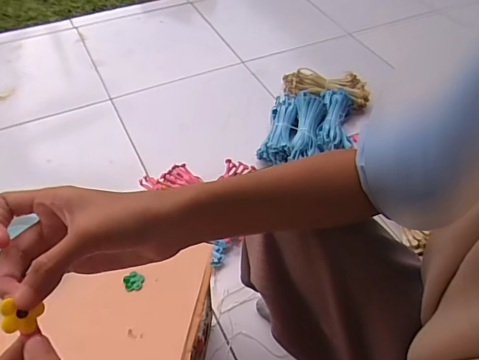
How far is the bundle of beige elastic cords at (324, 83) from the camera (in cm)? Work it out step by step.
Opposite edges: (284, 75), (370, 94)
True size: about 23.0 cm
Apparent size = sqrt((370 - 284)^2 + (94 - 75)^2) = 88 px
Focal length: about 400 px
Distance from the camera = focal length * true size / apparent size = 400 * 23.0 / 88 = 104.5 cm
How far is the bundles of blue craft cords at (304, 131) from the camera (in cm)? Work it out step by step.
Opposite edges: (256, 155), (351, 140)
True size: about 22.7 cm
Apparent size = sqrt((351 - 256)^2 + (155 - 140)^2) = 96 px
Distance from the camera = focal length * true size / apparent size = 400 * 22.7 / 96 = 94.6 cm
